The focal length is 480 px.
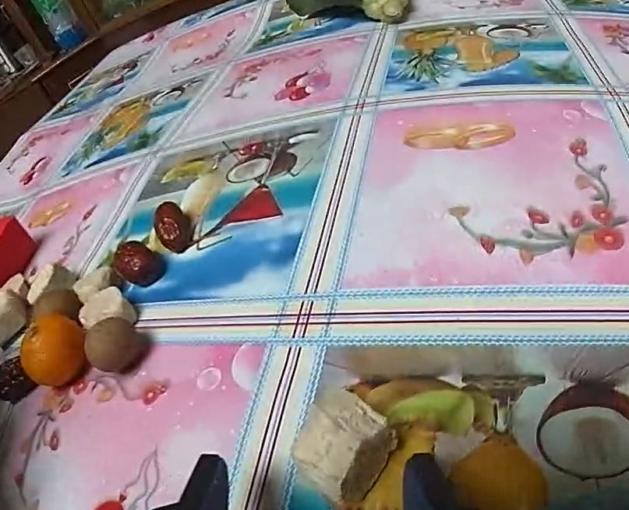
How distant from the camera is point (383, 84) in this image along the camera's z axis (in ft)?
0.934

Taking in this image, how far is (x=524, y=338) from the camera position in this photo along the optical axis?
0.451 feet

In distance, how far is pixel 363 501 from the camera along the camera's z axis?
0.384 ft

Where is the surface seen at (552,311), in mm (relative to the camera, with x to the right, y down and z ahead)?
(77, 15, 141)

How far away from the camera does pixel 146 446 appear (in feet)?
0.500

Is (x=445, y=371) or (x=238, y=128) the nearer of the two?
(x=445, y=371)

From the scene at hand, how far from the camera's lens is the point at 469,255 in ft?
0.553

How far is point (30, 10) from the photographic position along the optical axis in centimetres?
126.9

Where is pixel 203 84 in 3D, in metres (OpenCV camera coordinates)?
(-0.095, -0.154, 0.399)

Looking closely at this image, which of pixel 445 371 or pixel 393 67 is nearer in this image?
pixel 445 371

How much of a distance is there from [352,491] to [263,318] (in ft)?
0.265

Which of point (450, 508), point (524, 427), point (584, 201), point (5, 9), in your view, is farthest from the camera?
point (5, 9)

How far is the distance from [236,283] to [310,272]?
0.033 metres

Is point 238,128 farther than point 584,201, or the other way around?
point 238,128

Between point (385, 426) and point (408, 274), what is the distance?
69 mm

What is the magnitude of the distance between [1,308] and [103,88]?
40.4 centimetres

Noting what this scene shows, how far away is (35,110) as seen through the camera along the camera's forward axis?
4.545 feet

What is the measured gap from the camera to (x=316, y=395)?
14.7 cm

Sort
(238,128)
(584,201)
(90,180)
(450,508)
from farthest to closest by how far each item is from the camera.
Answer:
(90,180) > (238,128) > (584,201) > (450,508)

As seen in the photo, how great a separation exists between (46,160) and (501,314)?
1.495 ft

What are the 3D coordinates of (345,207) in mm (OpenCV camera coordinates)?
(13, -21, 209)

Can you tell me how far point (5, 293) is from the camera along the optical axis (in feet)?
0.740

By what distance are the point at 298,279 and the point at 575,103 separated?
6.81 inches
